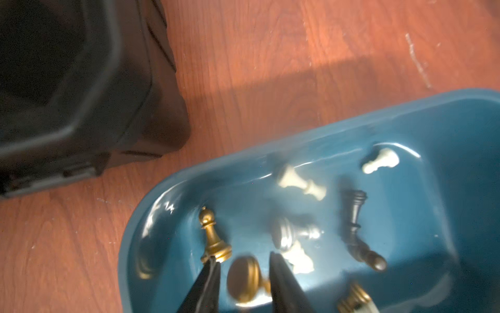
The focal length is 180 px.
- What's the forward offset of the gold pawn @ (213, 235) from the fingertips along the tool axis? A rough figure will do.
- about 0.04 metres
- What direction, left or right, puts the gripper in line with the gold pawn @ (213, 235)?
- left
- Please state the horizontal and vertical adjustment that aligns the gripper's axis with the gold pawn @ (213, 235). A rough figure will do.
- 0.03 metres to the left, 0.03 metres down
